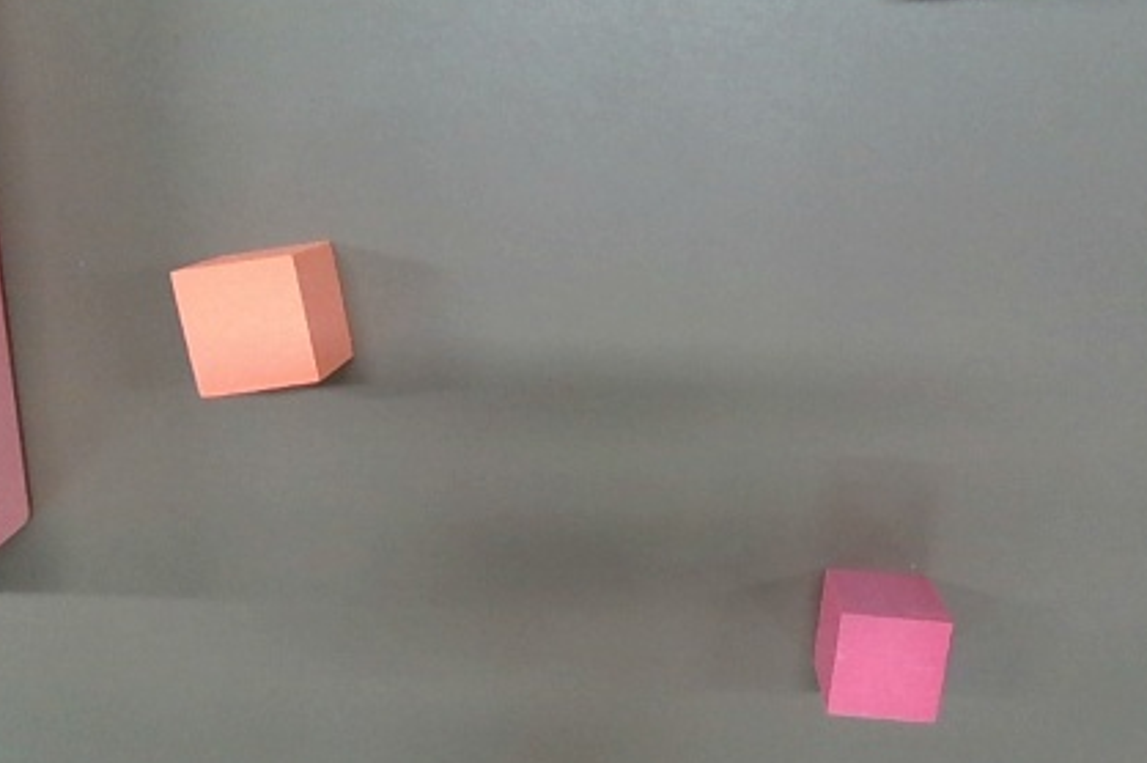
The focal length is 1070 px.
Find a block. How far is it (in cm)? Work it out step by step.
Location: (262, 314)
Endpoints: (186, 333), (340, 307)
Size in the image = sqrt((340 - 186)**2 + (333 - 307)**2) = 156 px
True size ~ 7.4 cm
Distance = focal length * true size / size in the image = 1070 * 7.4 / 156 = 50.8 cm
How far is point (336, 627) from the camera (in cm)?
61.0
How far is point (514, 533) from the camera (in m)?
0.595
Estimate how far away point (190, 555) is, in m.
0.599
